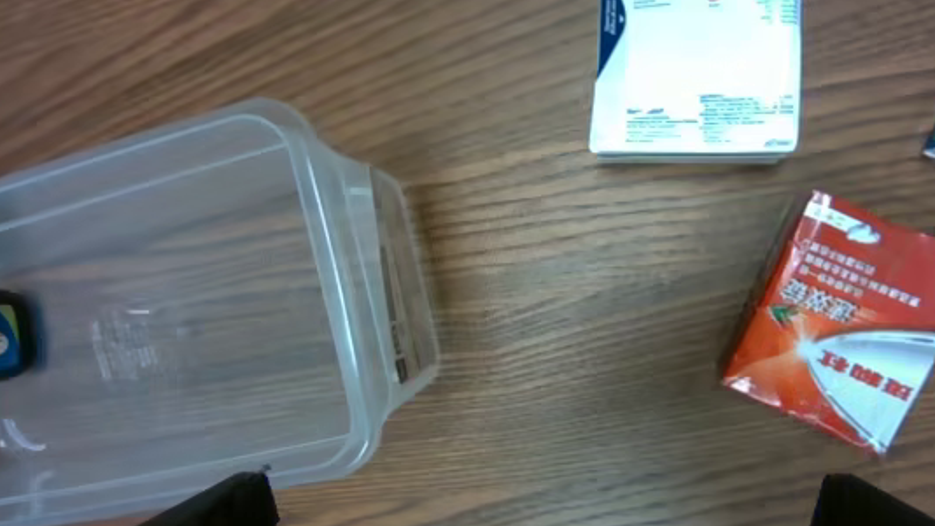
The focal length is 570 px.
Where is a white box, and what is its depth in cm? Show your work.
Pixel: (699, 79)
Opposite edges: (597, 73), (801, 73)
Apparent size = 801 - 597 = 204 px
Physical size ≈ 7.7 cm
Distance = focal length * physical size / apparent size = 570 * 7.7 / 204 = 21.5 cm
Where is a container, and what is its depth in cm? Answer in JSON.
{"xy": [203, 248], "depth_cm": 31.4}
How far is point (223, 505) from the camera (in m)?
0.082
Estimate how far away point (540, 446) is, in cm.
28.4
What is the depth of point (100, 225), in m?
0.327
